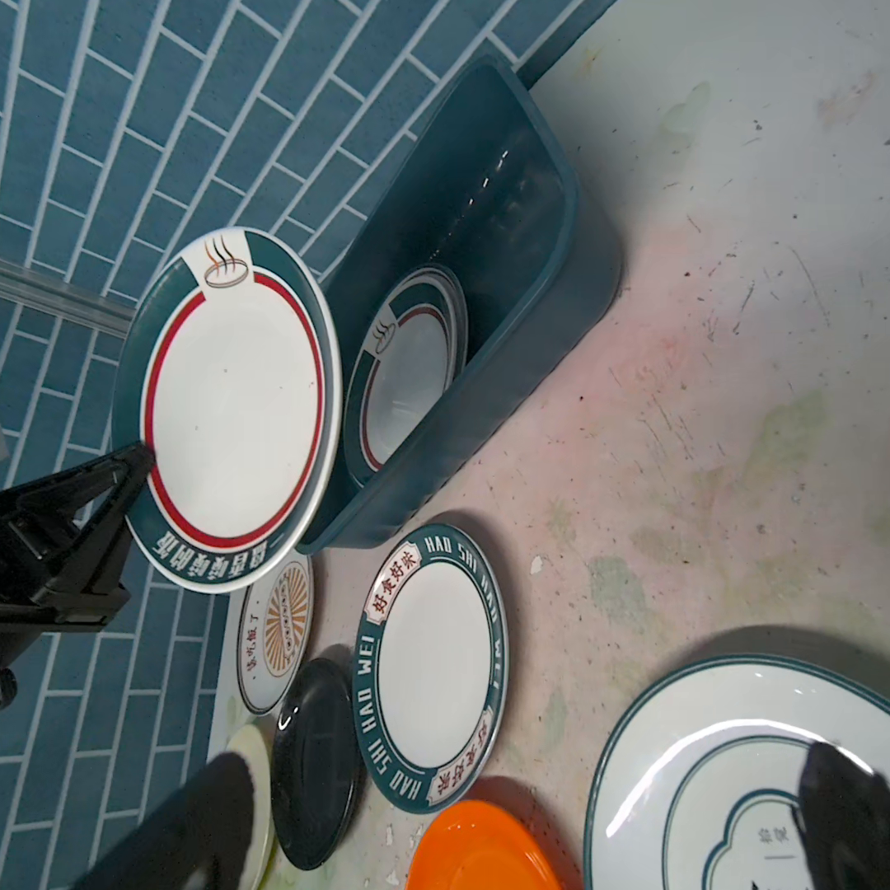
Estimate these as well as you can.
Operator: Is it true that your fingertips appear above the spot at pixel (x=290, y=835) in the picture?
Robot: yes
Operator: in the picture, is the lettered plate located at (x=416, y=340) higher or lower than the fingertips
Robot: higher
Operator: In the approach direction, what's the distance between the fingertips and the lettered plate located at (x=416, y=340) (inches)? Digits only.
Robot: 17.2
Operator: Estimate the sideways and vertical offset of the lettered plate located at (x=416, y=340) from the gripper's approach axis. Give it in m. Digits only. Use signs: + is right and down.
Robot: (-0.083, 0.051)
